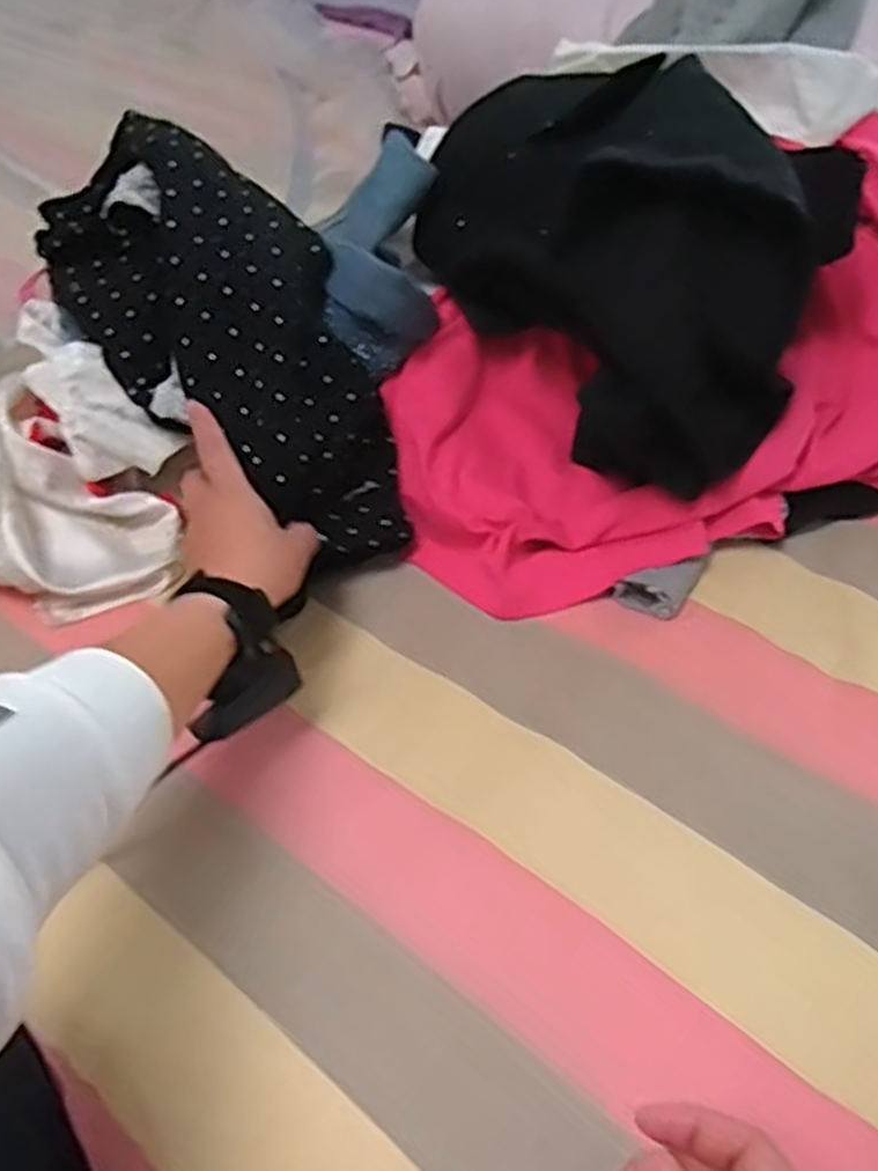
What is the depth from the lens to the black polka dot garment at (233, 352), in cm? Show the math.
Opposite edges: (44, 201), (410, 545)
True size parallel to the image plane ~ 38.1 cm
Size in pixels = sqrt((410 - 44)**2 + (545 - 201)**2) = 502 px
Focal length ~ 900 px
Distance = focal length * true size / size in pixels = 900 * 38.1 / 502 = 68.3 cm
